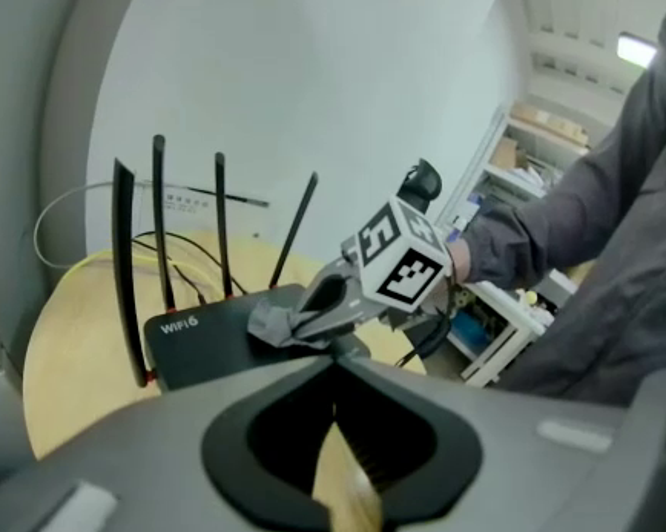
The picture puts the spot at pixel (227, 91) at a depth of 0.348m.
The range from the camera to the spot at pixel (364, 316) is 0.236m.
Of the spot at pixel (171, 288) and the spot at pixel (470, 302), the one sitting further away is the spot at pixel (470, 302).
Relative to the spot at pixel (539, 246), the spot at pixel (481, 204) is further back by 1.185m.
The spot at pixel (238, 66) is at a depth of 0.329m.
